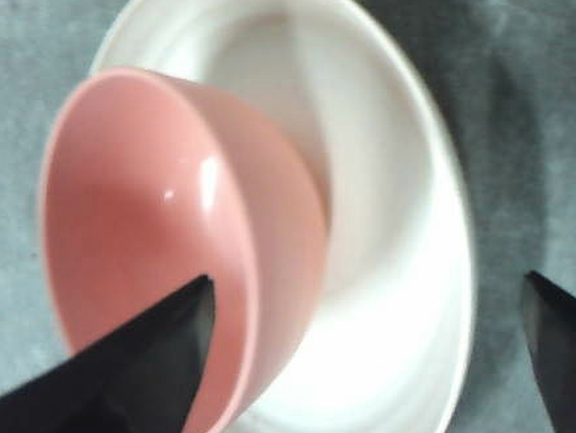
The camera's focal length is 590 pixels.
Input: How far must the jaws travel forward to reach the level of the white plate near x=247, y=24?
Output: ~13.0 centimetres
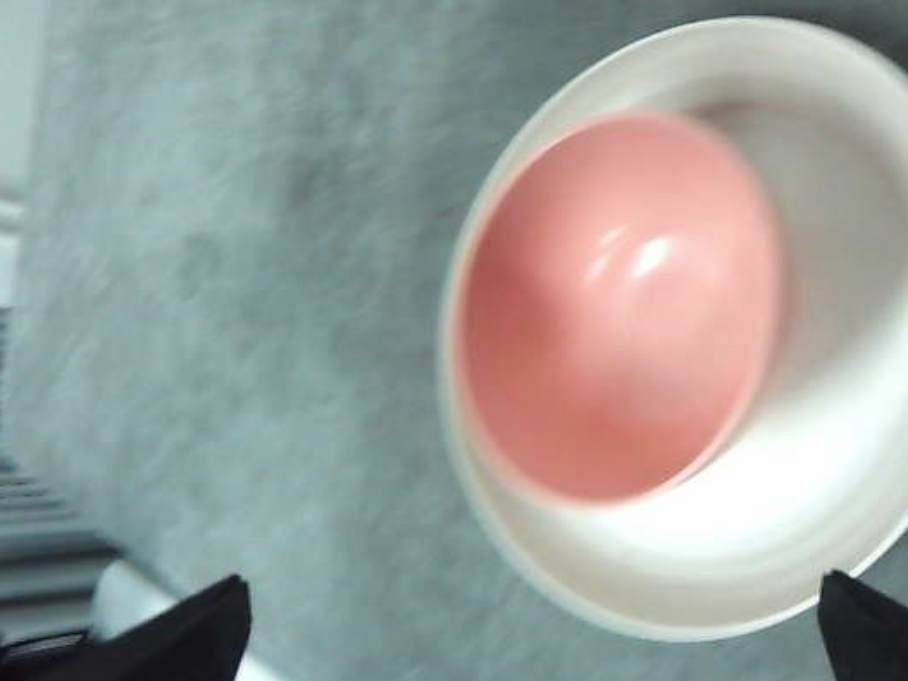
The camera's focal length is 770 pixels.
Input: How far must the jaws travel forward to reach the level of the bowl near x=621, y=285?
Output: ~19.0 centimetres
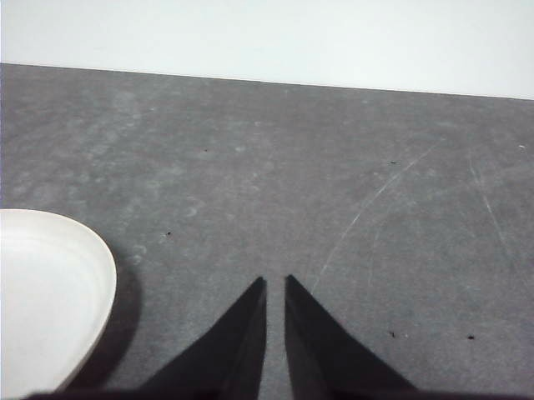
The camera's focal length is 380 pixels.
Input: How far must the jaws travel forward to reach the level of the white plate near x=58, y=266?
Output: ~13.5 centimetres
